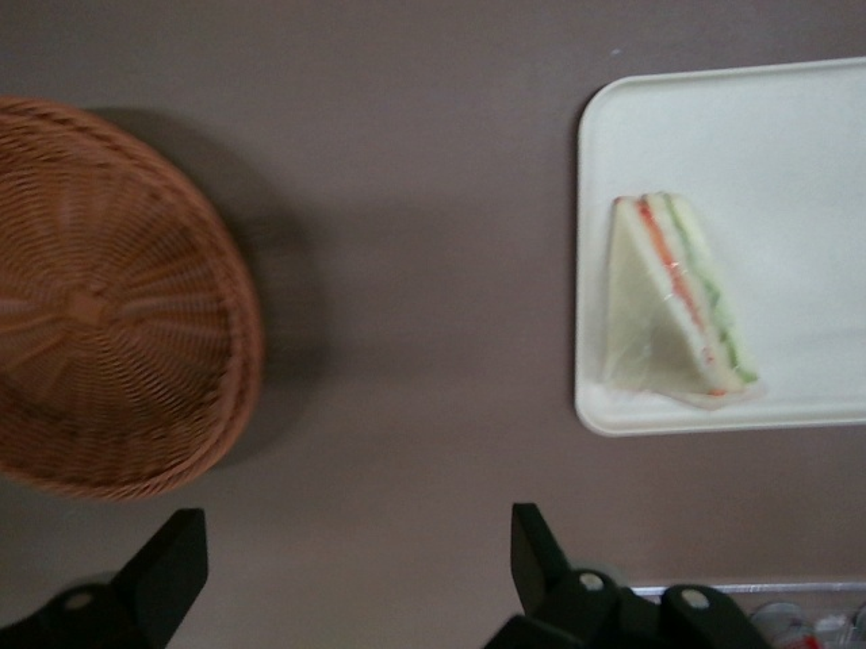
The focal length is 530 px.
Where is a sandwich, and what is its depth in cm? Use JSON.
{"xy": [673, 303], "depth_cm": 34.0}
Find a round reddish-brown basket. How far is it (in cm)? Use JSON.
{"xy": [107, 296], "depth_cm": 39.3}
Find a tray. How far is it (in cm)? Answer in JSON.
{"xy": [770, 135], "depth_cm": 35.7}
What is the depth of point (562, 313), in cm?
40.7
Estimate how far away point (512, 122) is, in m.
0.362
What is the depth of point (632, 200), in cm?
37.3
